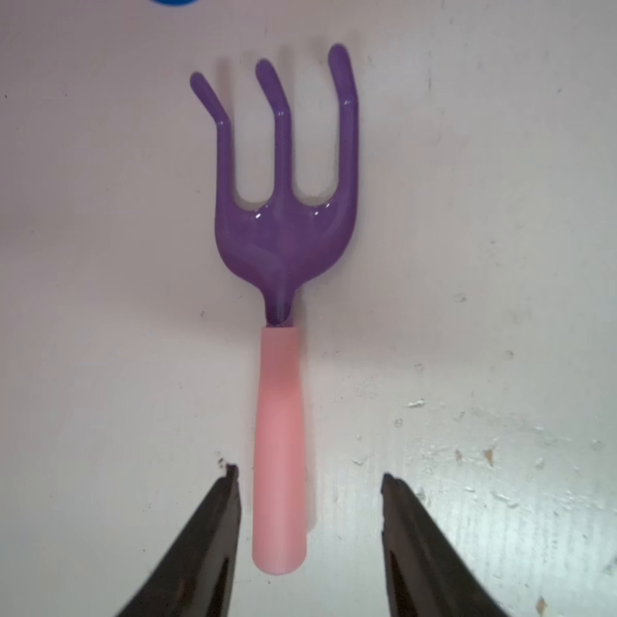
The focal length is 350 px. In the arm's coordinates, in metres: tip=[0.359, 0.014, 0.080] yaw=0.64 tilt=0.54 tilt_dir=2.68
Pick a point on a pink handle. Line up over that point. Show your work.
Pink handle: pixel (279, 448)
Going straight down, the gripper lands at: (344, 417)
Error right in the picture: about -0.027 m
Error up in the picture: about -0.010 m
Picture right, in the arm's axes = (cos(yaw), sin(yaw)) = (cos(0.64), sin(0.64)) = (0.802, 0.597)
Picture up, in the arm's axes = (-sin(yaw), cos(yaw)) = (-0.597, 0.802)
Move = error right * picture right + error up * picture up = -0.027 * (0.802, 0.597) + (-0.010) * (-0.597, 0.802) = (-0.016, -0.024) m
Target = tip + move = (0.359, 0.014) + (-0.016, -0.024) = (0.343, -0.010) m
Length of the move = sqrt((-0.016)^2 + (-0.024)^2) = 0.029 m
Lined up already (within 0.02 m)? 0.029 >= 0.02, so no
